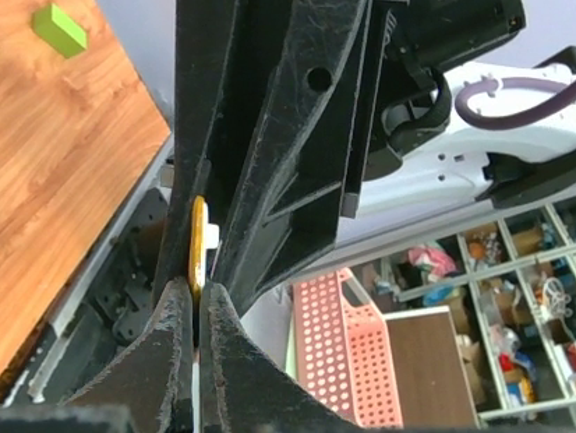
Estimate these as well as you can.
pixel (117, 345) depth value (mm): 516
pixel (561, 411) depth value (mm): 4479
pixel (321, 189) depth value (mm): 211
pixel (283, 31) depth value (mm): 198
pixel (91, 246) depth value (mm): 537
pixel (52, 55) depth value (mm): 572
